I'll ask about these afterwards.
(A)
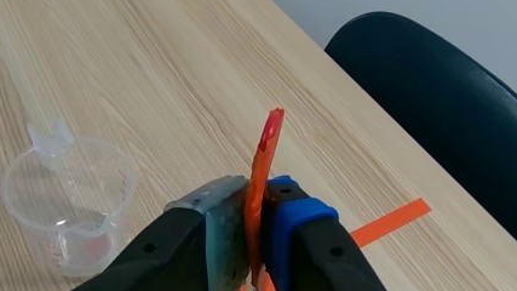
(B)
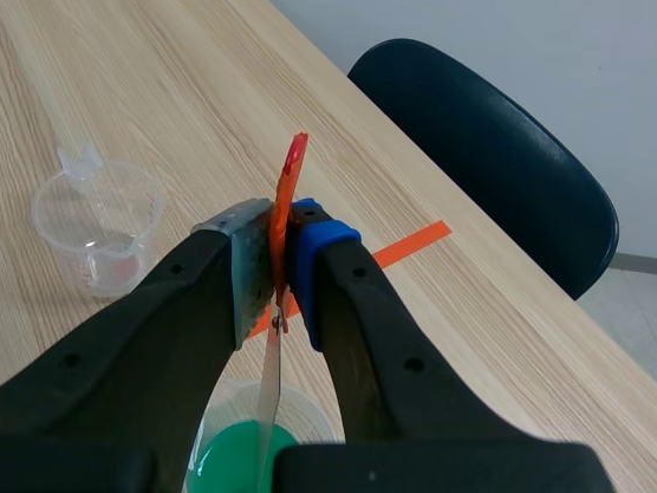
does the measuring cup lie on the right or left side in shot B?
left
